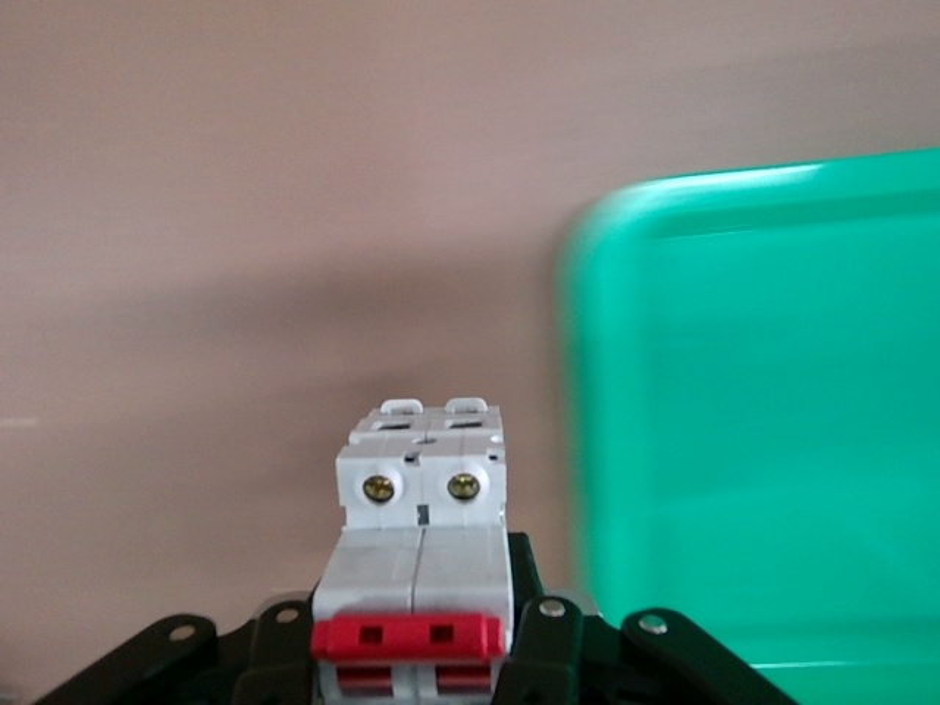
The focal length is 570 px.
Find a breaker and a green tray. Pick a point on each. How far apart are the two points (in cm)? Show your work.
Breaker: at (413, 595), depth: about 10.6 cm
Green tray: at (752, 309), depth: about 24.0 cm
Gap across the image: about 14.5 cm
Depth gap = 24.0 - 10.6 = 13.4 cm
Total distance = sqrt(gap across the image^2 + depth gap^2) = sqrt(14.5^2 + 13.4^2) = 19.7 cm
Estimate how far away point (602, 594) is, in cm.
25.2
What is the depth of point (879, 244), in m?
0.23
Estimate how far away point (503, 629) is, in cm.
10.4
